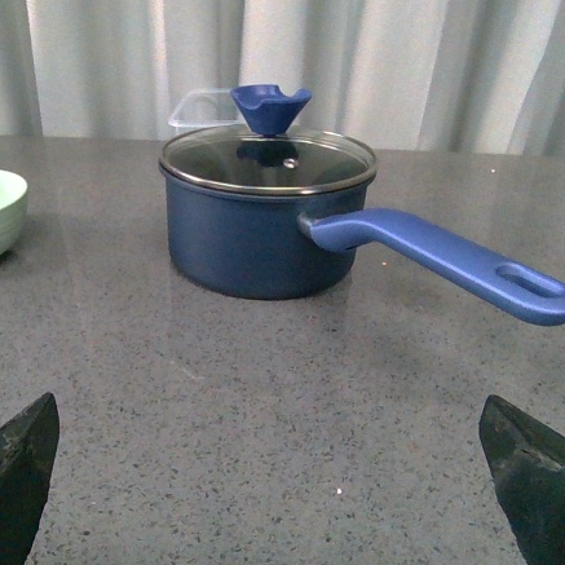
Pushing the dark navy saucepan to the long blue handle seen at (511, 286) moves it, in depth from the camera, closer
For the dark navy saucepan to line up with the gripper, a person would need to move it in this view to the left.
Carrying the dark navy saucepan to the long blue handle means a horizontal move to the right in the frame.
